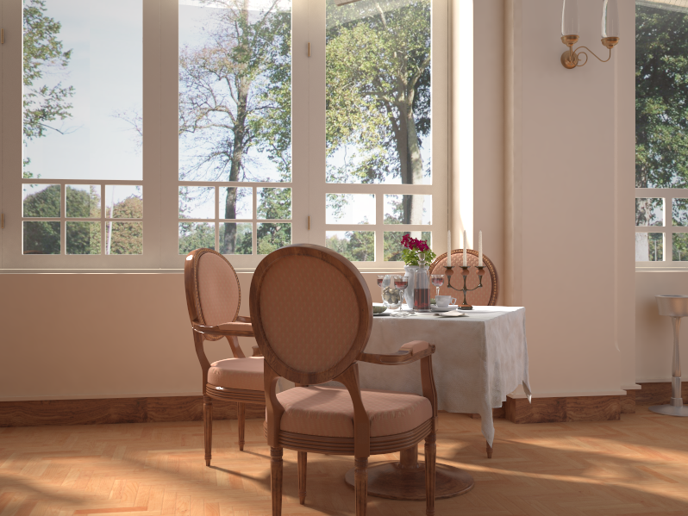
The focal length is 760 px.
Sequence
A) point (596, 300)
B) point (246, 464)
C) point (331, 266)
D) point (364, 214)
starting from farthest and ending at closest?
point (364, 214)
point (596, 300)
point (246, 464)
point (331, 266)

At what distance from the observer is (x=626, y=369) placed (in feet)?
14.4

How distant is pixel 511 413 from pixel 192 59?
263 centimetres

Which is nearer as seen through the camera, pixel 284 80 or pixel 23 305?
pixel 23 305

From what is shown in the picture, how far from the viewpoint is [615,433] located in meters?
3.89

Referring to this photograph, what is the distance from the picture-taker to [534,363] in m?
4.12

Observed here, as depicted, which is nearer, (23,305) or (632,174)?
(23,305)

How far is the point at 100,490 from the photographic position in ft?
9.47

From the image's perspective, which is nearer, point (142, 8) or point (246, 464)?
point (246, 464)

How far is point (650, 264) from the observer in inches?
189

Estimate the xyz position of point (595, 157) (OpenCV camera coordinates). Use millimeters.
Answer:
(1359, -546, 4181)

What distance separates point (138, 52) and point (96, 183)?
0.77 meters

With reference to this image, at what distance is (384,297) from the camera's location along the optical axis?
3006mm

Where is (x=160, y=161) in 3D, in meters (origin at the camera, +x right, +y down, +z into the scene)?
(-1.02, -0.54, 4.22)

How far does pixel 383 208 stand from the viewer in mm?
4469

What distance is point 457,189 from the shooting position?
4454 millimetres

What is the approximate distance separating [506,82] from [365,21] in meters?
0.90

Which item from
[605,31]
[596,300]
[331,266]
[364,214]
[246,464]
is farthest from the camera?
[364,214]

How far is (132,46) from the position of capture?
4.20 m

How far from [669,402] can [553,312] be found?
1.14 metres

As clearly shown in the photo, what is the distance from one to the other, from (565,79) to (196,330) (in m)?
2.41

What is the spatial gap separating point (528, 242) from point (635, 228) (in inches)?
41.8

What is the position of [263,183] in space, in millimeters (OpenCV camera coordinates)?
(-459, -427, 4334)
